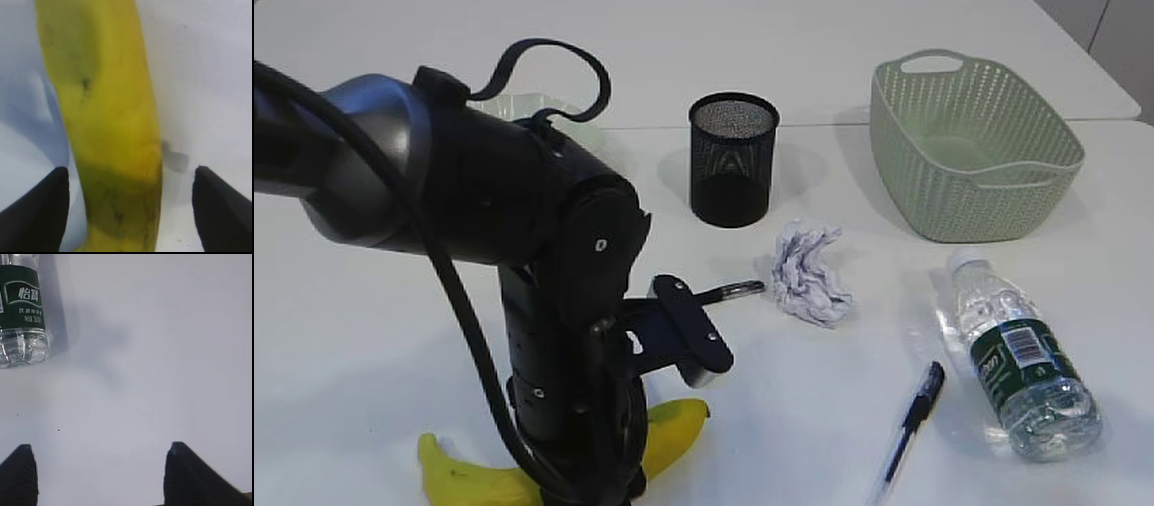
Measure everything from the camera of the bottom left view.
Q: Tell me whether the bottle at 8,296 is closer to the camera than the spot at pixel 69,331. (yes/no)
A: Yes
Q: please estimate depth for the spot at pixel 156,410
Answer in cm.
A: 35.3 cm
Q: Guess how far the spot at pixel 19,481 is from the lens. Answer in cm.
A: 9.3 cm
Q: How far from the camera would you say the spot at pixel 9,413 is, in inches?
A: 13.4 in
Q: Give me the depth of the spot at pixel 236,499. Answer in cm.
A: 8.3 cm
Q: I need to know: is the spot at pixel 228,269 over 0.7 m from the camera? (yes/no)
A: No
